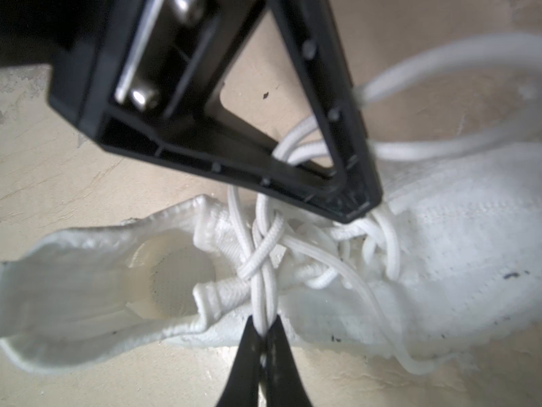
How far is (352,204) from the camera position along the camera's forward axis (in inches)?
2.86

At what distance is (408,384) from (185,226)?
0.139m

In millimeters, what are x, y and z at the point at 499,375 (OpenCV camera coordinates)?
(112, 79, 117)

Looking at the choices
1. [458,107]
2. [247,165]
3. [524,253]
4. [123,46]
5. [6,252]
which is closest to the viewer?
[123,46]

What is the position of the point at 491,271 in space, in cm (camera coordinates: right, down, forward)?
(9.5, 2.7, 10.2)

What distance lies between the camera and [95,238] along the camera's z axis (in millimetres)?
80

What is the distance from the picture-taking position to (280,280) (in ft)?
0.358

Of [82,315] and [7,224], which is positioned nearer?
[82,315]

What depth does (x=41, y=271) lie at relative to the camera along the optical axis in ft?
0.243

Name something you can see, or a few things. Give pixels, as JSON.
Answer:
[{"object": "doubled lace strand", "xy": [263, 292]}]

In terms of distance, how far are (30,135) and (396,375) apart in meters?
0.388

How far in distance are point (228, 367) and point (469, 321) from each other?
0.134m

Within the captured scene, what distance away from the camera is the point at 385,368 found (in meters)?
0.129

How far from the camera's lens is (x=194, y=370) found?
0.156 metres

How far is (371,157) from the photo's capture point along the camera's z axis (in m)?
0.064

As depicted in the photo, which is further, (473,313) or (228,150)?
(473,313)

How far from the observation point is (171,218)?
0.097 meters

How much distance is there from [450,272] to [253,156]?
10.4 cm
